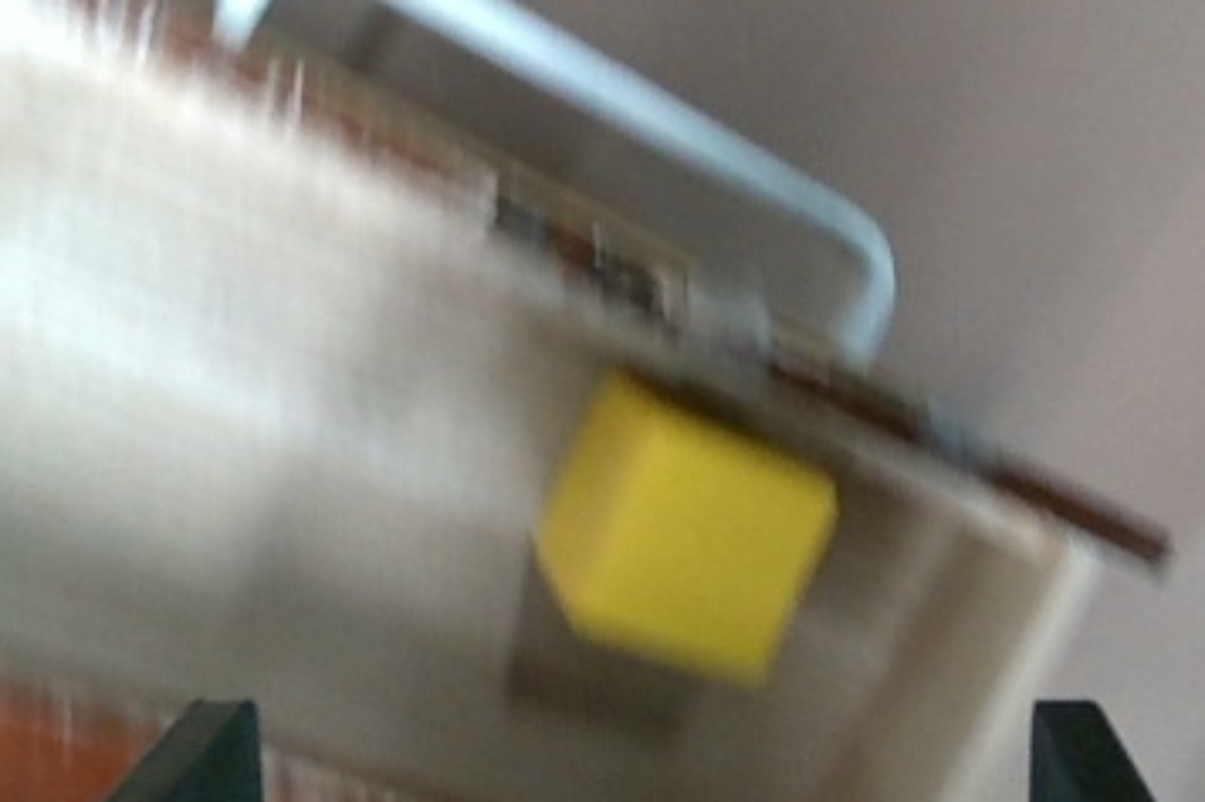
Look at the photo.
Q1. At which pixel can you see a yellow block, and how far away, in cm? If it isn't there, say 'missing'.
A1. column 685, row 529, 33.6 cm

